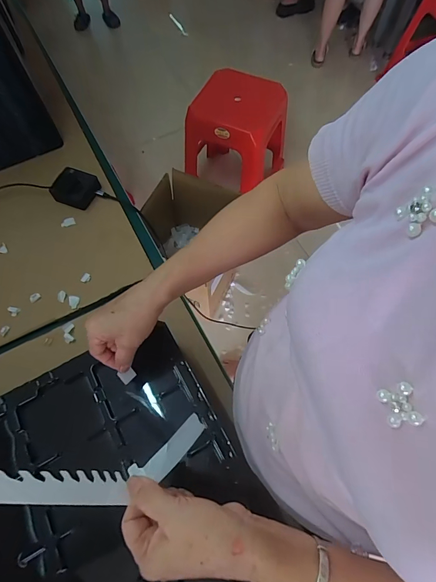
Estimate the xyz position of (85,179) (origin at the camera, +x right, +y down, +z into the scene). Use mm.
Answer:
(-286, -241, 728)

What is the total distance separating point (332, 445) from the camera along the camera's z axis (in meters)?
0.23

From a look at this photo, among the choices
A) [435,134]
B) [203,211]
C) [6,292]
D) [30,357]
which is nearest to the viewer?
[435,134]

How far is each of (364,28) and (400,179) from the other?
240.8cm

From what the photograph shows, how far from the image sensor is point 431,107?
18.3 centimetres

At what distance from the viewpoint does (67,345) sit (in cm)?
59.6

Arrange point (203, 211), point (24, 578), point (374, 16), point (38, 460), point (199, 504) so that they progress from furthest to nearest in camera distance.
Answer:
point (374, 16) > point (203, 211) > point (38, 460) > point (24, 578) > point (199, 504)

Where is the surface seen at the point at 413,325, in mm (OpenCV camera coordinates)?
(107, 19, 184)

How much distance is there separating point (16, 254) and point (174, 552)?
0.65 metres

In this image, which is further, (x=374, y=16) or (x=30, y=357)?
(x=374, y=16)

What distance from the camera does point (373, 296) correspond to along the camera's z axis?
203mm

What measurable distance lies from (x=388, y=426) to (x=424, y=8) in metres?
2.22

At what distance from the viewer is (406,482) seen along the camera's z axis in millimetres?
187

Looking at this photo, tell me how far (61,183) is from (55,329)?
1.059ft

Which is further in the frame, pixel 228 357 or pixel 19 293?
pixel 228 357

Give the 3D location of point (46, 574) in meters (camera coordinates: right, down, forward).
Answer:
(-0.183, 0.303, 0.361)

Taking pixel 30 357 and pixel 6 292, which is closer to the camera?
pixel 30 357

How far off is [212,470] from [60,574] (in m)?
0.21

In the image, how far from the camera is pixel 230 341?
1.31 metres

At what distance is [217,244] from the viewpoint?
379 mm

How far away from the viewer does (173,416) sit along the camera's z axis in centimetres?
44.9

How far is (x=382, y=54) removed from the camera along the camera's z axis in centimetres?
202.8

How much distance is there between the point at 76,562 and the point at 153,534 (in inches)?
7.12
